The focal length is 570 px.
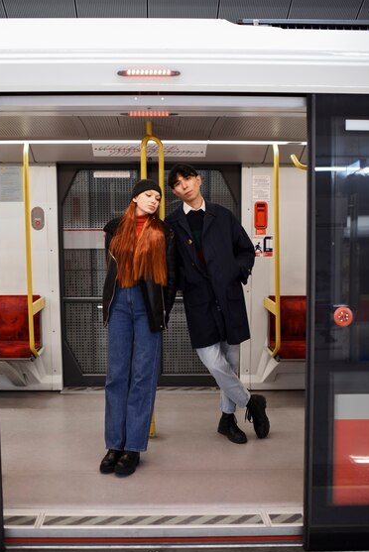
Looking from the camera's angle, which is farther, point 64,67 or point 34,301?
point 34,301

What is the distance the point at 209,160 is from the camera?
4968 mm

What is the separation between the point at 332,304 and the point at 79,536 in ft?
5.21

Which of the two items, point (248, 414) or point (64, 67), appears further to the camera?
point (248, 414)

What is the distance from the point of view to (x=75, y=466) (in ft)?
11.4

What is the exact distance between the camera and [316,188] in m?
2.55

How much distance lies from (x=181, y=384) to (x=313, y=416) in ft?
8.87

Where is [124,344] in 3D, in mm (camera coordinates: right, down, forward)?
(-355, 405, 3368)

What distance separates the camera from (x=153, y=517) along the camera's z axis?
277 cm

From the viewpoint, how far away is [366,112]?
8.36 ft

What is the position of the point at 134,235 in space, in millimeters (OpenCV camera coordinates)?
(-288, -234, 3289)

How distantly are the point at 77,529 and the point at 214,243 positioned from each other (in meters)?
1.83

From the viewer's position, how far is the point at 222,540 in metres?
2.64

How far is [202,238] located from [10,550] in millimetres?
2029

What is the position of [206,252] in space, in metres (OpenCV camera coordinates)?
(0.14, -0.15, 3.58)

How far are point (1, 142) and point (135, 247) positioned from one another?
78.9 inches

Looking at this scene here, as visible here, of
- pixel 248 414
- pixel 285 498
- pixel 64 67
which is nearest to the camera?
pixel 64 67

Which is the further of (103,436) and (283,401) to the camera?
(283,401)

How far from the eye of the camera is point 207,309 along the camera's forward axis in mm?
3604

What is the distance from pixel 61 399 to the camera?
4866 mm

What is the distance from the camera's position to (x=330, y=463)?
2609mm

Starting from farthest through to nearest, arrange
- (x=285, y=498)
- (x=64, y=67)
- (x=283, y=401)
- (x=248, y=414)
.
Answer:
(x=283, y=401), (x=248, y=414), (x=285, y=498), (x=64, y=67)

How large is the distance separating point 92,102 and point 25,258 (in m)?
2.79
